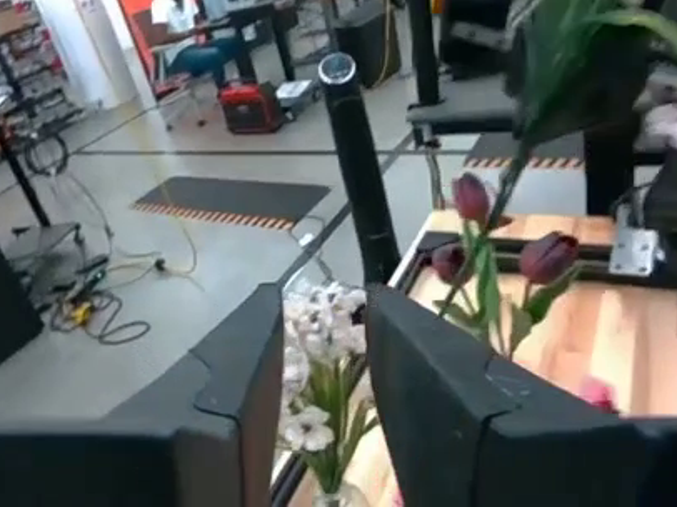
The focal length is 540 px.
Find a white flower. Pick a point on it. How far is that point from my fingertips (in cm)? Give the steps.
Where the fingertips would meet: pixel (326, 306), depth ≈ 11.0 cm
White flower: pixel (307, 434), depth ≈ 39.3 cm
Ahead = object depth - fingertip depth = 39.3 - 11.0 = 28.3 cm
Right of the fingertips ≈ 1.3 cm
Down from the fingertips ≈ 14.3 cm
Distance = √(ahead² + right² + down²) = √(28.3² + 1.3² + 14.3²) = 31.7 cm
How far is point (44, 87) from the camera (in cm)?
588.1
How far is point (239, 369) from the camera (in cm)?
6.9
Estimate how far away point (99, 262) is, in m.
3.23
